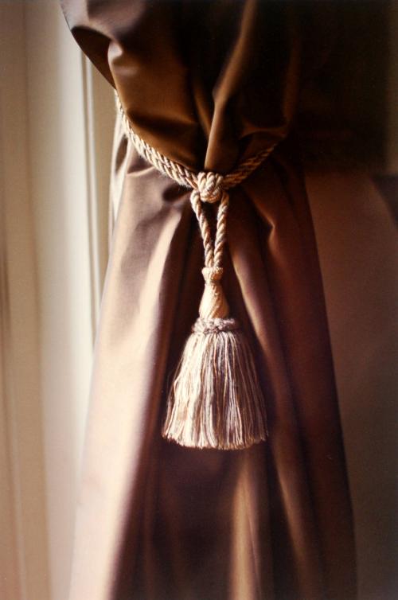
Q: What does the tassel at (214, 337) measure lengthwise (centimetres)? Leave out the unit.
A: 31.7
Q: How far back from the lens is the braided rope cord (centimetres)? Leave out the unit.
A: 48.2
